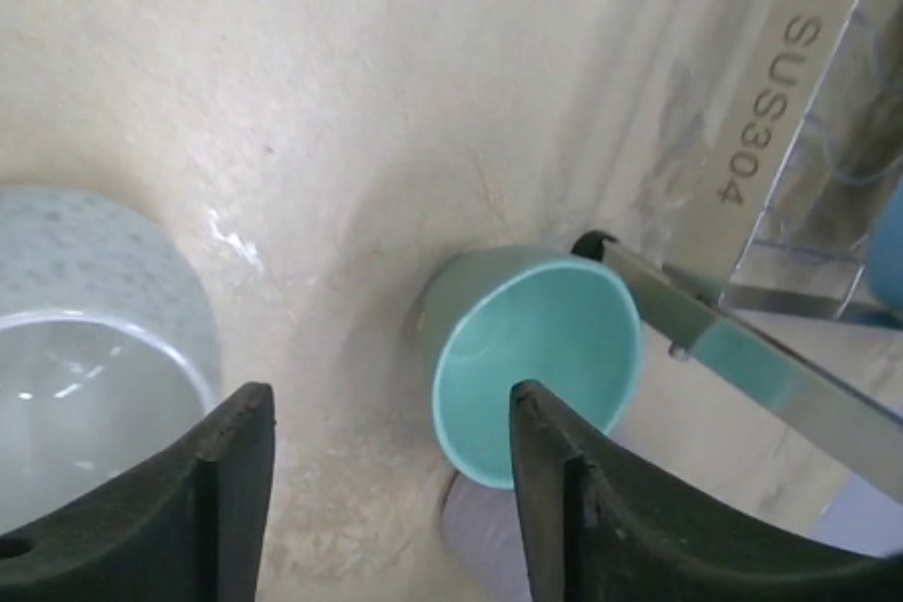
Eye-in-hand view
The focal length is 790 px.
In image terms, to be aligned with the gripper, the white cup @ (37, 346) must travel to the right.
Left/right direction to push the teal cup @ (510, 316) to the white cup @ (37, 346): left.
